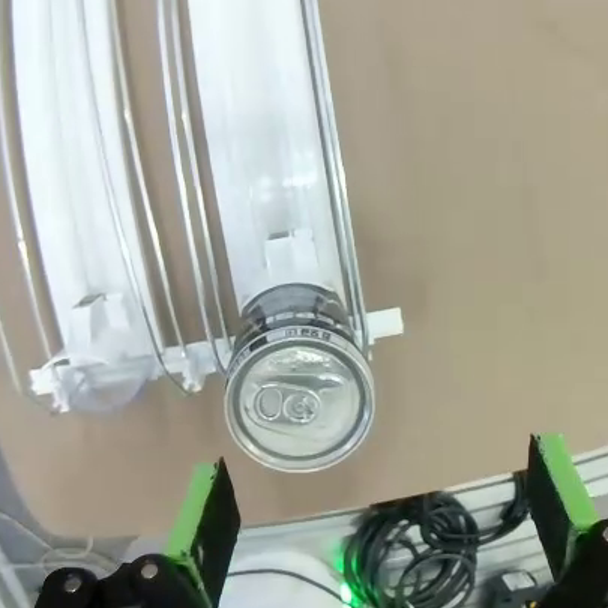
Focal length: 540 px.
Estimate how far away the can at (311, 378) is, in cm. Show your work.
Actual size ≈ 5.1 cm
Opposite edges: (228, 378), (371, 378)
Size in the image = 371 - 228 = 143 px
Distance = focal length · actual size / size in the image = 540 · 5.1 / 143 = 19.3 cm
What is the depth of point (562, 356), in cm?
37.1
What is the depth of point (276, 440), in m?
0.195
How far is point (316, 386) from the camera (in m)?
0.192
